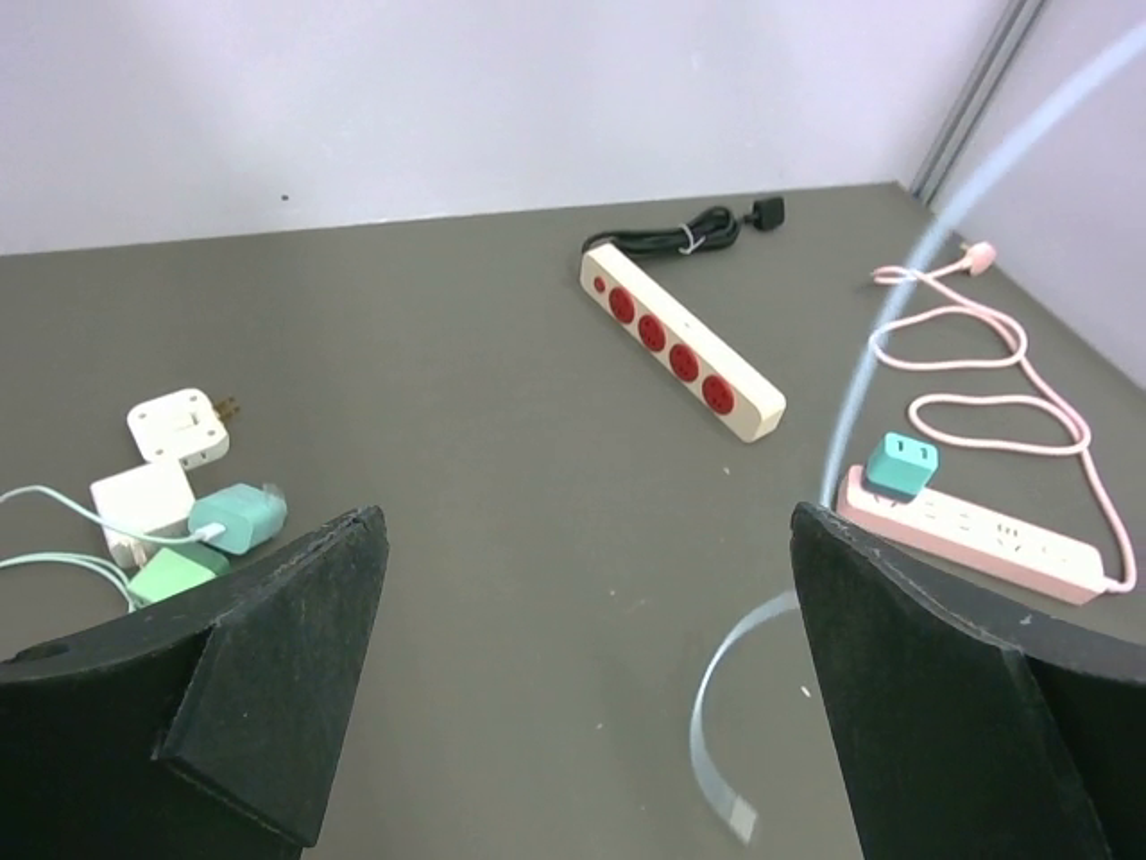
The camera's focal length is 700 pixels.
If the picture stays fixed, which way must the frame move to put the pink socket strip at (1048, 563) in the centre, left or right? right
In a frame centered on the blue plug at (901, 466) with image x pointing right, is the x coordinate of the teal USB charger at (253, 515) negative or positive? negative
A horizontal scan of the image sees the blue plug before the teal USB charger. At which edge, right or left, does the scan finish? left
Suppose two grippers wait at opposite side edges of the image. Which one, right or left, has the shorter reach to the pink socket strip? right
